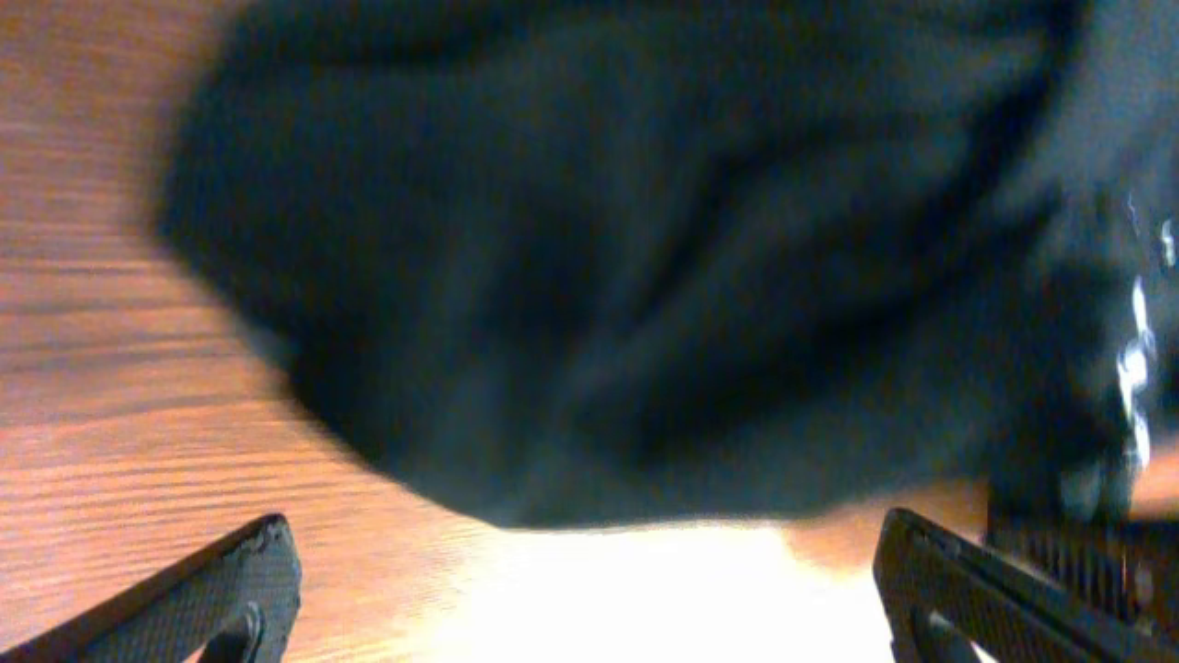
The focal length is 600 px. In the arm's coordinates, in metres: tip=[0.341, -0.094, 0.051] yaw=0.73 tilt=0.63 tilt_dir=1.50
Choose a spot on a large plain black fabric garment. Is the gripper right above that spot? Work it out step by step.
Large plain black fabric garment: at (665, 260)
Going straight down, the gripper lands at: (474, 459)
Offset right in the picture ≈ 0.053 m
Offset up in the picture ≈ 0.052 m
Picture right, in the arm's axes = (cos(yaw), sin(yaw)) = (cos(0.73), sin(0.73)) = (0.745, 0.667)
Picture up, in the arm's axes = (-sin(yaw), cos(yaw)) = (-0.667, 0.745)
Move = offset right * picture right + offset up * picture up = 0.053 * (0.745, 0.667) + 0.052 * (-0.667, 0.745) = (0.005, 0.074) m
Goal = tip + move = (0.341, -0.094) + (0.005, 0.074) = (0.346, -0.020) m
Length of the move = sqrt(0.005^2 + 0.074^2) = 0.074 m
Lined up (within 0.02 m)? 0.074 >= 0.02, so no
